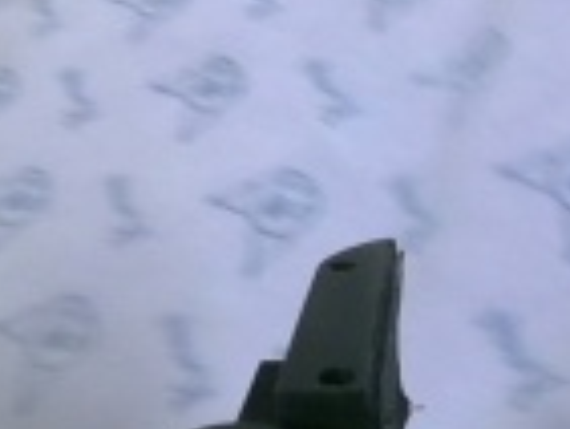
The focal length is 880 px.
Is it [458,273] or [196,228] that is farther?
[196,228]

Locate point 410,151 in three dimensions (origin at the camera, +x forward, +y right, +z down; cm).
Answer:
(20.9, 3.0, -1.5)

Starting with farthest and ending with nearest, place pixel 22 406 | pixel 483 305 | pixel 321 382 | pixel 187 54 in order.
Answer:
pixel 187 54, pixel 22 406, pixel 483 305, pixel 321 382

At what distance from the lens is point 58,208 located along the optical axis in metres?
0.24

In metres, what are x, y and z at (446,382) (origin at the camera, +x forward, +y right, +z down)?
(0.170, 0.032, 0.033)

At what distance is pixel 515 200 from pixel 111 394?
0.324 feet

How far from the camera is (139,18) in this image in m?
0.28

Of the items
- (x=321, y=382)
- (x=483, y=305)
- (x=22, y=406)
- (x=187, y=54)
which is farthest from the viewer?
(x=187, y=54)

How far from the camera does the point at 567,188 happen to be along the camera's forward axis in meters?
0.19

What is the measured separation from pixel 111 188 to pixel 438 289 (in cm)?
9.8

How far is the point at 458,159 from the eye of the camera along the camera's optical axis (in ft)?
0.66

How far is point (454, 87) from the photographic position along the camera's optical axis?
0.710ft

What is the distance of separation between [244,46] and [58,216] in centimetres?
6.8

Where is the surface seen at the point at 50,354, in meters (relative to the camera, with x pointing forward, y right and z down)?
(0.214, -0.053, 0.033)

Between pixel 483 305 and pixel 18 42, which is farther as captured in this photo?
pixel 18 42

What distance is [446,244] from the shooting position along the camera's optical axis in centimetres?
19.0

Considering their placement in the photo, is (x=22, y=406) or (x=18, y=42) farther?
(x=18, y=42)

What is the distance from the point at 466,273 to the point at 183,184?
0.08m

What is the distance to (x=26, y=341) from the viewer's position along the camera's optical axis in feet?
0.72

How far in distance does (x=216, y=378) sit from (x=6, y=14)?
171 millimetres

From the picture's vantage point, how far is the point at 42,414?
204 millimetres

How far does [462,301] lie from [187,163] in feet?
0.29

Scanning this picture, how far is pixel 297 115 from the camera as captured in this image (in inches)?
9.10
